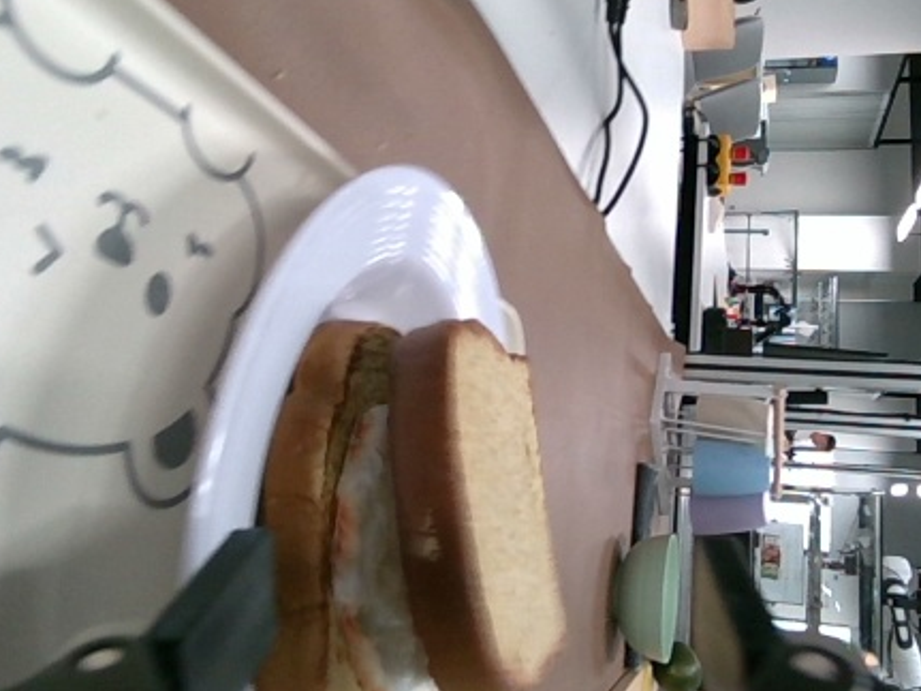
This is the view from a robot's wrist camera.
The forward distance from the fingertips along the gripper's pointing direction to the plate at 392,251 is 11 centimeters.
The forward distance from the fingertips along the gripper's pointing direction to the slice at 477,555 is 4 centimeters.
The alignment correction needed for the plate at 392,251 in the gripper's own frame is 4 centimeters left and 6 centimeters up.
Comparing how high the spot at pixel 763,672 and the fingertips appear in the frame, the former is lower.
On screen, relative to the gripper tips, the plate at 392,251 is higher.
